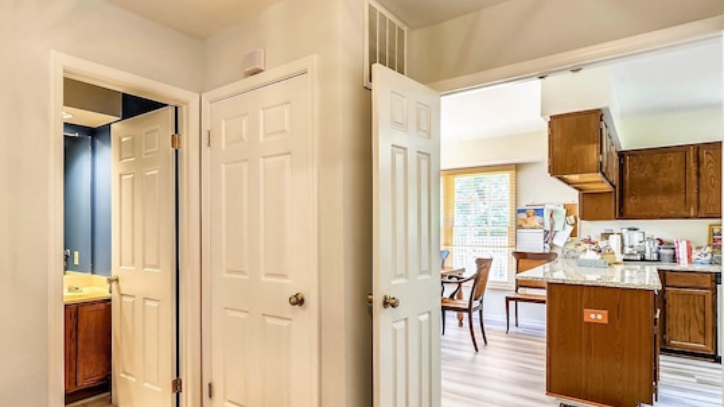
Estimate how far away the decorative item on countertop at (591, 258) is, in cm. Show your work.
Edge pixels: (577, 259), (608, 261)
True span ≈ 29.4 cm
Apparent span = √((608 - 577)² + (261 - 259)²) = 31 px
Focal length ≈ 440 px
Depth = focal length × true span / apparent span = 440 × 29.4 / 31 = 417.3 cm
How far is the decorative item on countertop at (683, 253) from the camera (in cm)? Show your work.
Edge pixels: (683, 239), (683, 265)
True span ≈ 29.1 cm
Apparent span = 265 - 239 = 26 px
Depth = focal length × true span / apparent span = 440 × 29.1 / 26 = 492.5 cm
